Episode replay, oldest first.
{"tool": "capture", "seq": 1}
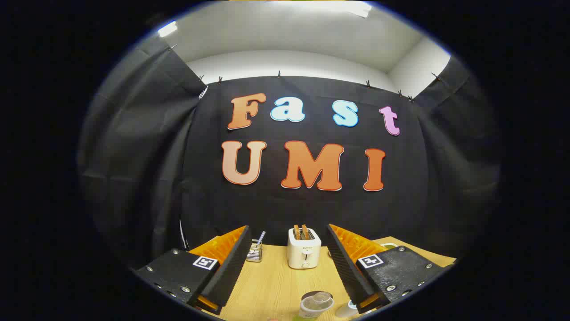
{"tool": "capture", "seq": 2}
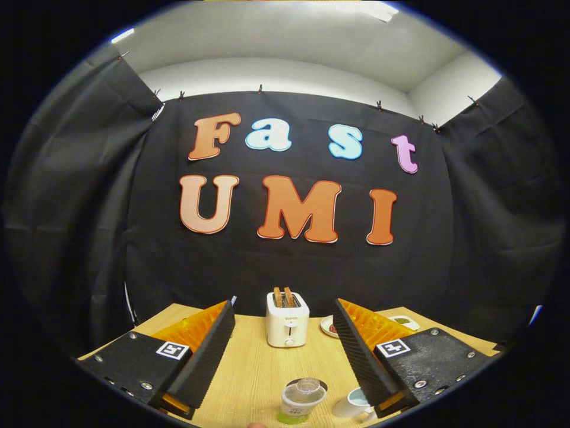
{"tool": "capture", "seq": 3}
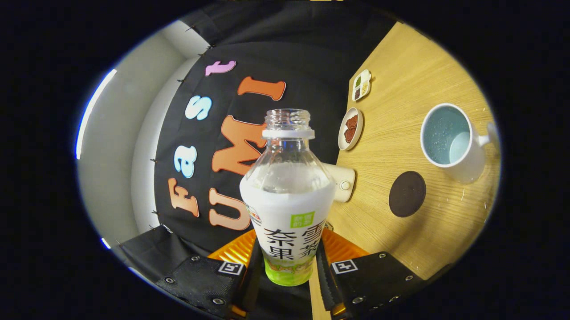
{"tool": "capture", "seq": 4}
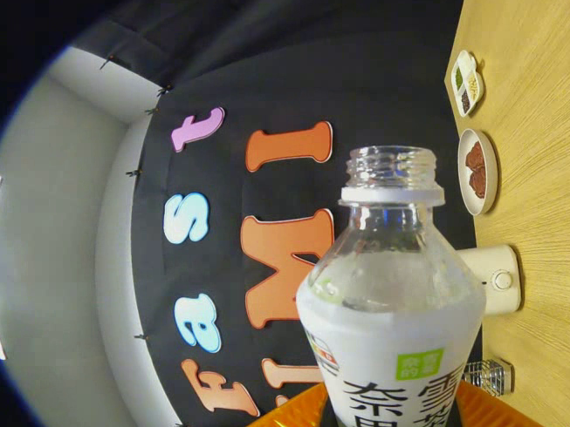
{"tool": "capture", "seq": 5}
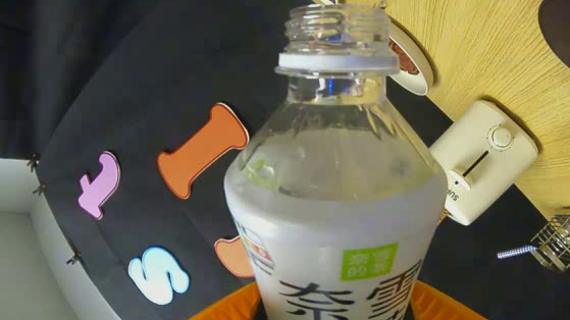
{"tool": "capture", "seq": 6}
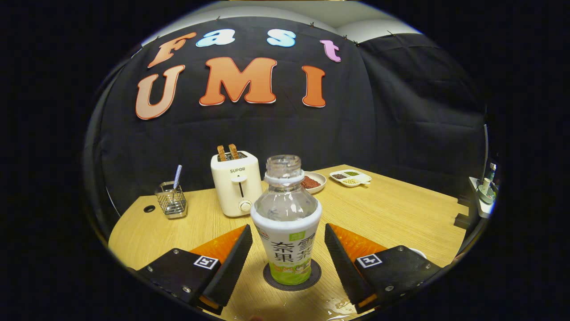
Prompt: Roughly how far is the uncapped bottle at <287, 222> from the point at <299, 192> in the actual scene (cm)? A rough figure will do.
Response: 3

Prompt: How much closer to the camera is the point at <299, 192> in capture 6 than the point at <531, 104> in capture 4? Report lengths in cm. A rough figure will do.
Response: 15

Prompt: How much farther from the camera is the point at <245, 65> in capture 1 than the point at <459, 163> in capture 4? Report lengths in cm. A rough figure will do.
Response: 50

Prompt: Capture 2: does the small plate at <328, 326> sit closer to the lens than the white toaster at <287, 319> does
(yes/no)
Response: no

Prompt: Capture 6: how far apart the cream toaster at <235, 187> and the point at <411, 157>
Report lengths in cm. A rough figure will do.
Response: 116

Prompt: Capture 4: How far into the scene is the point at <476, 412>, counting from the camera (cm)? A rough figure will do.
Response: 6

